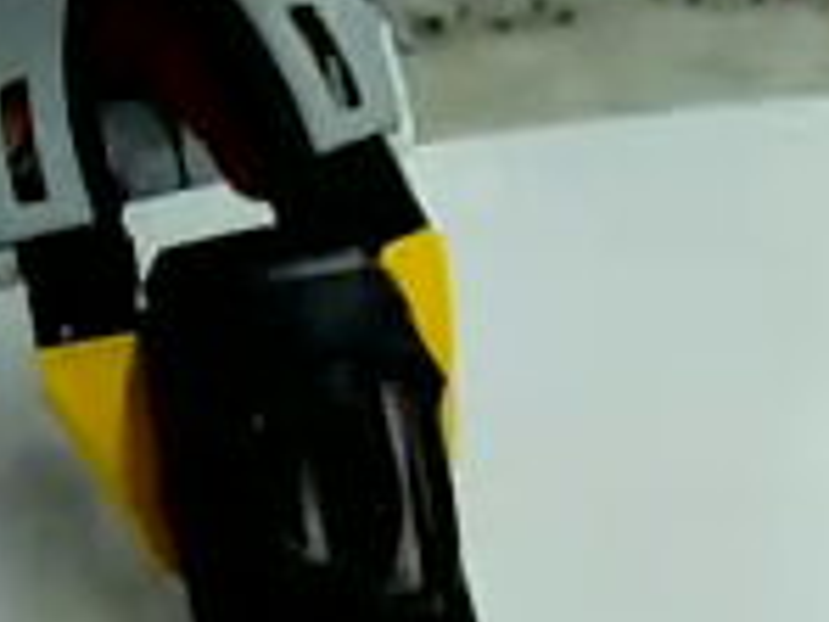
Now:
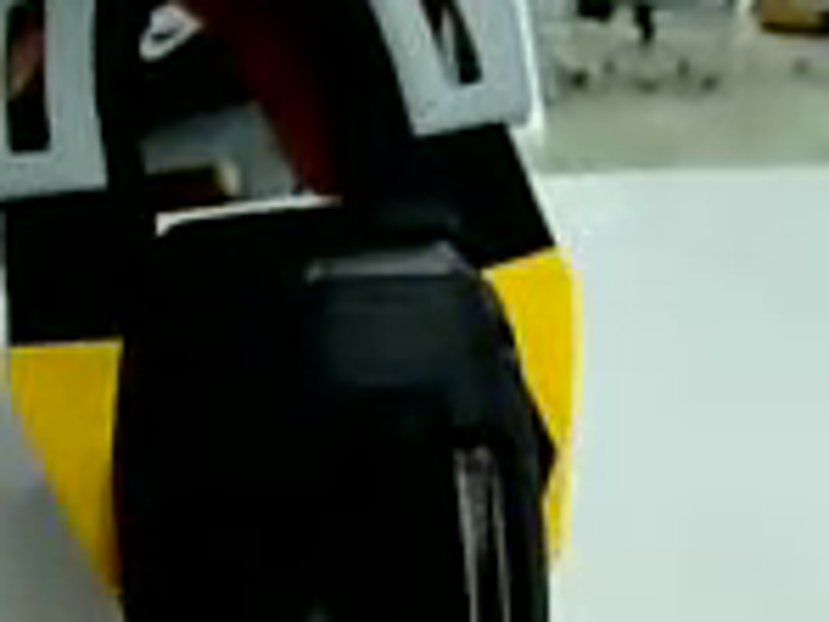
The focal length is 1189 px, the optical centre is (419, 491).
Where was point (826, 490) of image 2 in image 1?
[682, 386]
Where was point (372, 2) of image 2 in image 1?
[270, 49]
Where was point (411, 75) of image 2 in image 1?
[308, 104]
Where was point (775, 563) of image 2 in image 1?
[643, 448]
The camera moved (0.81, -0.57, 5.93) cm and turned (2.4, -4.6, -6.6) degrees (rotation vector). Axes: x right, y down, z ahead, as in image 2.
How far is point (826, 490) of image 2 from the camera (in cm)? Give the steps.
In image 1: (682, 386)
Lens distortion: too large to triangulate
Depth ≈ 27.7 cm
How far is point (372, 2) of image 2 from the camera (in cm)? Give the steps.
In image 1: (270, 49)
Lens distortion: too large to triangulate
Depth ≈ 18.9 cm
